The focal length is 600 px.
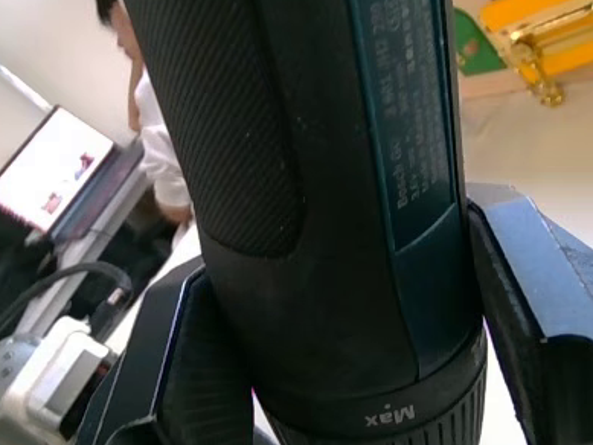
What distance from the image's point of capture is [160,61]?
0.062 m

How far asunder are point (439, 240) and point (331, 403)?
1.05 inches

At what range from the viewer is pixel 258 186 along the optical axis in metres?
0.063

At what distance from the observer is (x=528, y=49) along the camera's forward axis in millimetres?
418

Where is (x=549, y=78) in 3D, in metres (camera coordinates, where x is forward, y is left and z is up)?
(0.433, -0.187, 0.106)

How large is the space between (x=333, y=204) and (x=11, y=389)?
0.958 feet

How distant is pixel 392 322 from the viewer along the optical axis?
71 millimetres

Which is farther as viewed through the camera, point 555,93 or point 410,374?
point 555,93

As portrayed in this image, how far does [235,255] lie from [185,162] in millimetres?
12

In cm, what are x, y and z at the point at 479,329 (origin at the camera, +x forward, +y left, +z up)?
(8.2, -2.5, -1.5)

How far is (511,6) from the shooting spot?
0.398 metres

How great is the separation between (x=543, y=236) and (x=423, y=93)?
22mm

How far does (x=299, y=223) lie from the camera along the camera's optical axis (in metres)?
0.064

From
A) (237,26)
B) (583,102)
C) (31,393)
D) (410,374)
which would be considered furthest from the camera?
(583,102)

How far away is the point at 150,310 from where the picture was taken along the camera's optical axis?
0.079m

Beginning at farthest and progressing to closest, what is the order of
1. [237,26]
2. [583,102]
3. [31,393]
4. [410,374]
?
[583,102] > [31,393] > [410,374] > [237,26]

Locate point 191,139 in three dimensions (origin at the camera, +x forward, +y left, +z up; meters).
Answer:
(0.065, 0.011, 0.009)

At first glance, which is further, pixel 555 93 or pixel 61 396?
pixel 555 93

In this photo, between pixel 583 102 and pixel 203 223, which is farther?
pixel 583 102

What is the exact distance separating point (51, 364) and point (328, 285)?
269 mm

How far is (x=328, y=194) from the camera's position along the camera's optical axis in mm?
62

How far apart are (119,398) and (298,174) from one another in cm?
3.2

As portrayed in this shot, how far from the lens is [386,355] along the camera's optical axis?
74mm
